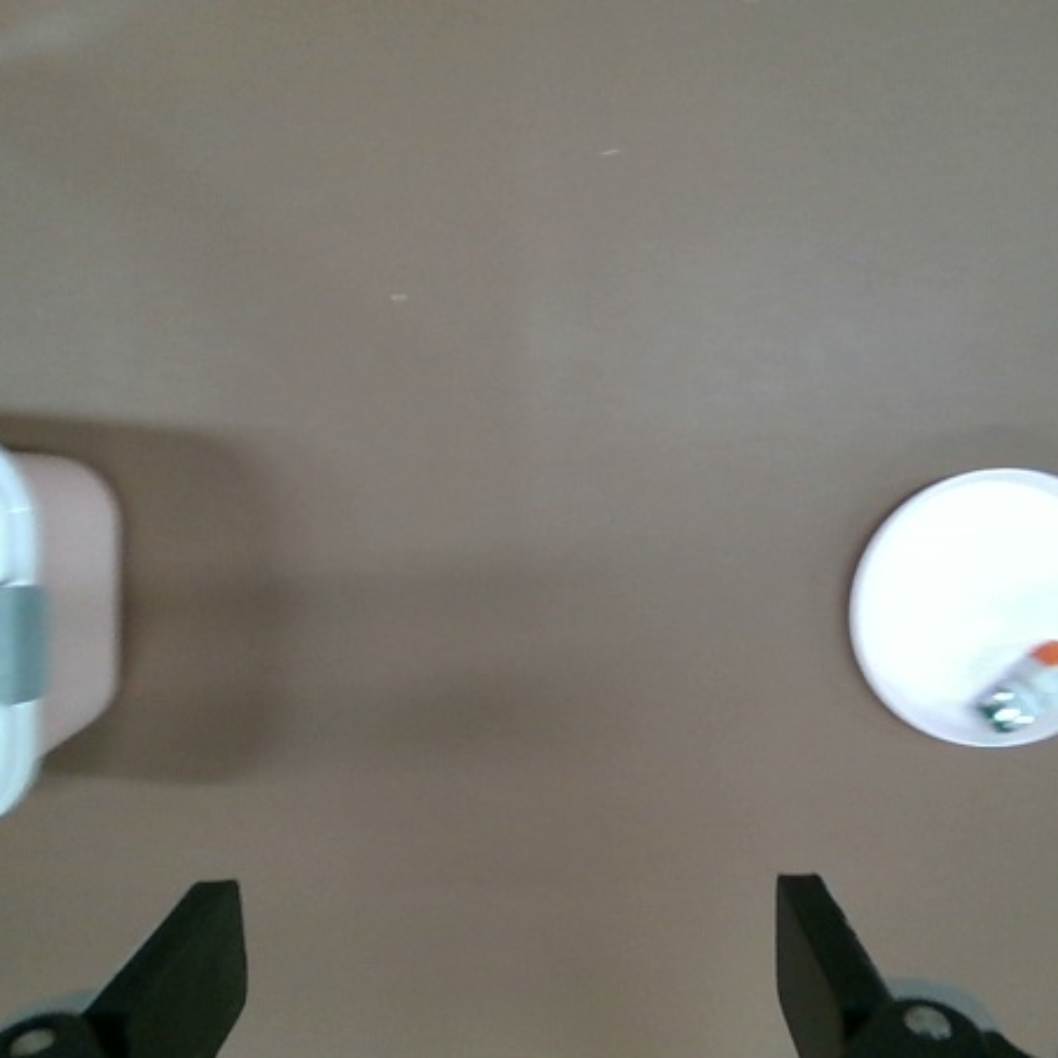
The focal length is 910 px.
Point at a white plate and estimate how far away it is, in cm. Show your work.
Position in the image: (1002, 560)
Opposite edges: (999, 469), (999, 745)
Apparent size = 745 - 469 = 276 px
True size ≈ 18.2 cm
Depth = focal length * true size / apparent size = 910 * 18.2 / 276 = 60.0 cm
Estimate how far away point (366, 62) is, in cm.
58.9
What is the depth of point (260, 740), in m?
0.655
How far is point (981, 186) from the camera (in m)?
0.574
